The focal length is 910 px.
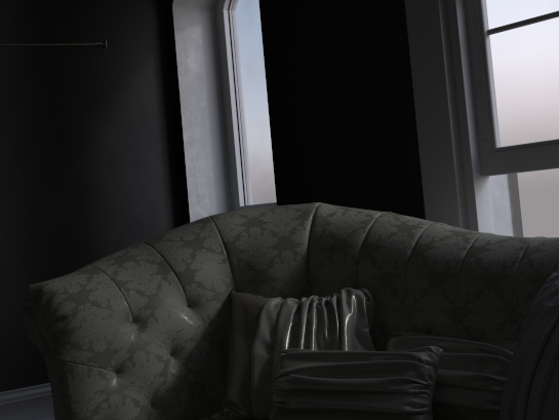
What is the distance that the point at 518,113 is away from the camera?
3441mm

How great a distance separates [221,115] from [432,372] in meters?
3.19

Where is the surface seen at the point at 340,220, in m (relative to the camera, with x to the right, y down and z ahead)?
(0.22, 0.04, 3.33)

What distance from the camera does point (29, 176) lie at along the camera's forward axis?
4.82 m

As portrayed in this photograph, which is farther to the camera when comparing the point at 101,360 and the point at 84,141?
the point at 84,141

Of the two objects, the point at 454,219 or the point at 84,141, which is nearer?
the point at 454,219

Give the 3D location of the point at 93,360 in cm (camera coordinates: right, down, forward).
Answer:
(-60, 48, 294)

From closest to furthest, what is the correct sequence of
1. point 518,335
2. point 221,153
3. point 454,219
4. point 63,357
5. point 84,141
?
point 518,335
point 63,357
point 454,219
point 84,141
point 221,153

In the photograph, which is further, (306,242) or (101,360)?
(306,242)

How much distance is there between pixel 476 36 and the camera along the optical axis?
353cm

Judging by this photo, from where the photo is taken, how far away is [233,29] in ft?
17.8

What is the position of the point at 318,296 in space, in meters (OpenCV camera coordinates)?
(0.14, 0.31, 3.27)

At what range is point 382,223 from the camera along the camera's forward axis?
3252 mm

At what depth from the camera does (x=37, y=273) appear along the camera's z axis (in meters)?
4.82

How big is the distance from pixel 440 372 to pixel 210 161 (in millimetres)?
3013

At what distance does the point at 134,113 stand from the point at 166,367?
244 cm

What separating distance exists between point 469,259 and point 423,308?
0.71 ft

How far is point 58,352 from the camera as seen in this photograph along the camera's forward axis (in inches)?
116

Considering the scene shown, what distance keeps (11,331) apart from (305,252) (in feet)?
6.89

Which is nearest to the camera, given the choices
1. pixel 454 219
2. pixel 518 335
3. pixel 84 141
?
pixel 518 335

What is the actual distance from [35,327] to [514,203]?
204 centimetres

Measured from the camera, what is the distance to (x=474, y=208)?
3.54 metres

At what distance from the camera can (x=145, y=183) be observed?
5252mm
